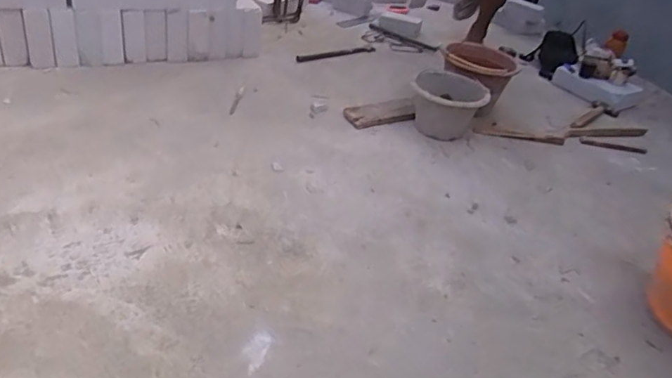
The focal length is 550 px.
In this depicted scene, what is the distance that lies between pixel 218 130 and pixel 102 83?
0.46 meters

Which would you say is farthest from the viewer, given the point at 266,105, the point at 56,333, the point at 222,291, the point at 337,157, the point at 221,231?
the point at 266,105

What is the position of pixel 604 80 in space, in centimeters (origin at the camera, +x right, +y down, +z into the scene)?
(97.8, -39.5, 197.4)

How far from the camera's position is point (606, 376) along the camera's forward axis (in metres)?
1.03

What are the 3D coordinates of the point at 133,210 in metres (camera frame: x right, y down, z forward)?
(-0.469, 0.049, 1.268)

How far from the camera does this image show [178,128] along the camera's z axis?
1.62m

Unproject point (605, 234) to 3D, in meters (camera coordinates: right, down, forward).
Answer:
(0.703, 0.118, 1.424)

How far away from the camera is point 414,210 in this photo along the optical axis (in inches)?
54.75

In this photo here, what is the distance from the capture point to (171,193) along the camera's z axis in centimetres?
135.1

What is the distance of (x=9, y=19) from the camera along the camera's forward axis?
1674 mm

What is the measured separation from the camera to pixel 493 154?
1671mm

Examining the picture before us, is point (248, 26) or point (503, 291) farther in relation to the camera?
point (248, 26)

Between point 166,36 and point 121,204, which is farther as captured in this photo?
point 166,36

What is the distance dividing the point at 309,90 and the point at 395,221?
715 millimetres

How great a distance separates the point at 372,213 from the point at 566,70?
1.20m

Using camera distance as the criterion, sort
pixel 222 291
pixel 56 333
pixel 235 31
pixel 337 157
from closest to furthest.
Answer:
pixel 56 333, pixel 222 291, pixel 337 157, pixel 235 31

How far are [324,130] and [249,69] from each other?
0.50m

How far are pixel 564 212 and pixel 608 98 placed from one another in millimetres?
692

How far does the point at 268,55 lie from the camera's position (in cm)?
210.2

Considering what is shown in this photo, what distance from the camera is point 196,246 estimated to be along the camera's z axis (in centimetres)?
121.2

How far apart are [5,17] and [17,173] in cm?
63.9

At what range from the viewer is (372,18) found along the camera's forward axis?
8.273ft

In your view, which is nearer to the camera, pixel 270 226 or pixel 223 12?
pixel 270 226
